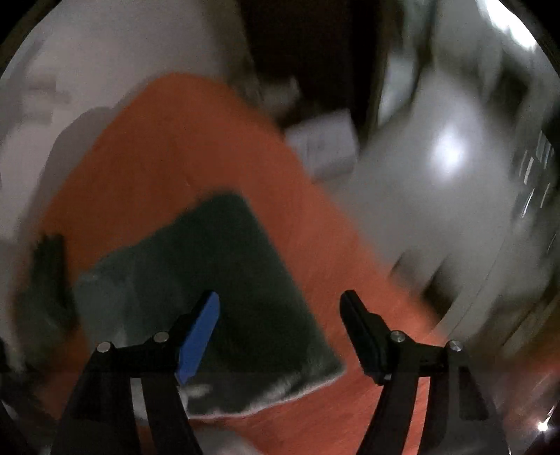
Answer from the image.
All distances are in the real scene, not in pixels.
how far apart the spot at pixel 408,345 and the spot at pixel 200,335
No need to be exact.
9 centimeters
Depth estimate for the spot at pixel 409,398, please. No need to be exact.
4 centimeters
Which of the spot at pixel 340,340 or the spot at pixel 184,305 is the shorter distance from the camera?
The spot at pixel 184,305
How far into the scene is the spot at pixel 344,350, counting from the camera? No need to be exact.
24 centimeters
Which has more distance from the camera: the spot at pixel 144,351 or the spot at pixel 200,335?
The spot at pixel 200,335
Guess how far the spot at pixel 408,345 is from the lens. No need to be exact.
7 centimeters
The spot at pixel 144,351 and the spot at pixel 344,350: distance? No need to be exact.
24 centimeters
The spot at pixel 184,305 is how far from the spot at pixel 409,398? No need to be exact.
17 centimeters
